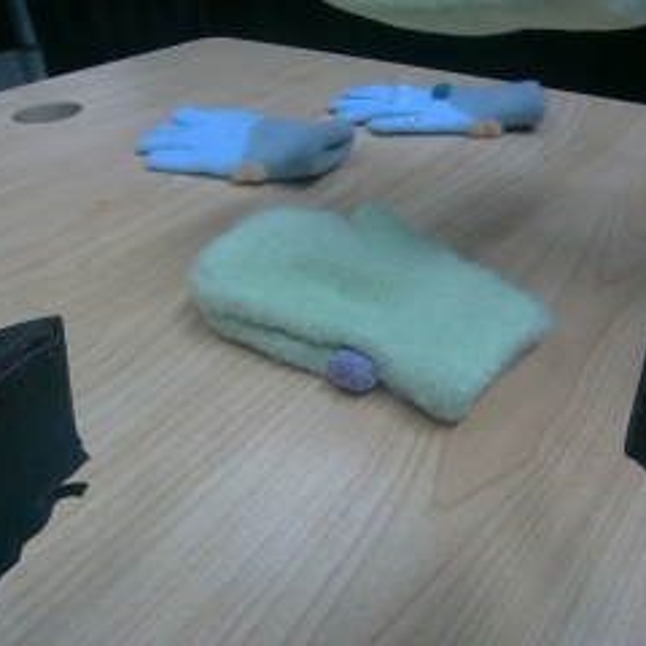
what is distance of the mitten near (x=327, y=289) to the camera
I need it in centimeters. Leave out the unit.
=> 19.2
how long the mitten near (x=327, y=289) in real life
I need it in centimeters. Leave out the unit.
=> 10.6
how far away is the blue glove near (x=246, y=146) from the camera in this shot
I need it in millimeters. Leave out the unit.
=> 321
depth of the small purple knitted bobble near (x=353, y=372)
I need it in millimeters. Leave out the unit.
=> 174
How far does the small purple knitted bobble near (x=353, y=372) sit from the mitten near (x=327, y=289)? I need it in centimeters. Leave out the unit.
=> 3.2
